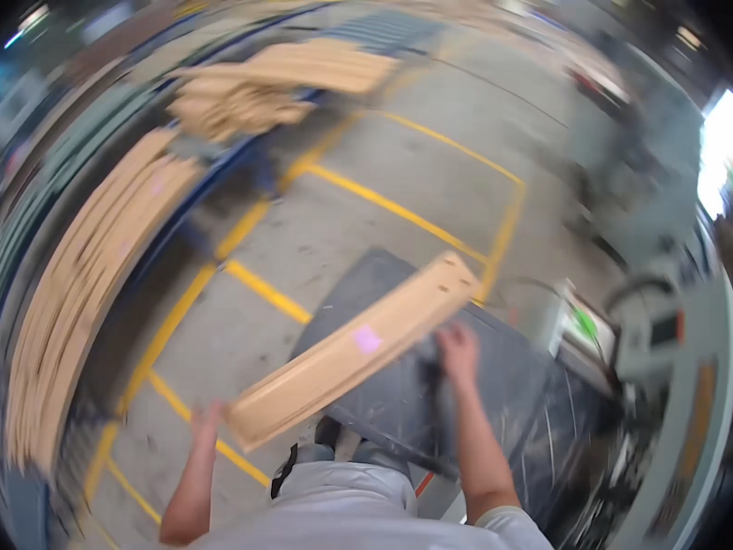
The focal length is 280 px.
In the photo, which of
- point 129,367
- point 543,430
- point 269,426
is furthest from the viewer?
point 129,367

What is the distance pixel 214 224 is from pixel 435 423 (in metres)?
1.578

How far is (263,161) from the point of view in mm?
1554

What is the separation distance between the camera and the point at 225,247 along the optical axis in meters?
1.489

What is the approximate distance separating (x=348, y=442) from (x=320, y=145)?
165.5 cm

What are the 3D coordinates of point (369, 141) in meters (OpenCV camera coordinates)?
(0.026, -0.818, 1.587)

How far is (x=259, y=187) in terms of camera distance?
1.560m

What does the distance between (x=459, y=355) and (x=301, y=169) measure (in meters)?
1.499

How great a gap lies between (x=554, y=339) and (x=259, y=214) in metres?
1.585

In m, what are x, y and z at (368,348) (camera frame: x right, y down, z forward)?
(0.004, 0.142, 0.534)

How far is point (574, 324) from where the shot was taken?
0.643 m

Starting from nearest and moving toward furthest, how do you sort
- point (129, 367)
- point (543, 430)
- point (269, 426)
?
point (269, 426), point (543, 430), point (129, 367)

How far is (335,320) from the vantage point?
60.5cm

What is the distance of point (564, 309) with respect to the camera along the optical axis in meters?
0.663

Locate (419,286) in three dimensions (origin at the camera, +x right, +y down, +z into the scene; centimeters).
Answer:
(11.5, 2.6, 60.8)

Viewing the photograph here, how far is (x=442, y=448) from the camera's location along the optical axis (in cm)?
52.2

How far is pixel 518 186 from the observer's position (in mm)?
1531

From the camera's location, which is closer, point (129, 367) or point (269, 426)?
point (269, 426)

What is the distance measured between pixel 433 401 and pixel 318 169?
1.475m

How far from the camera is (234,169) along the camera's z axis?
1.419 metres

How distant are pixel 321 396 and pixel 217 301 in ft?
3.649

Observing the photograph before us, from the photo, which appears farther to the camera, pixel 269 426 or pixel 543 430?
pixel 543 430
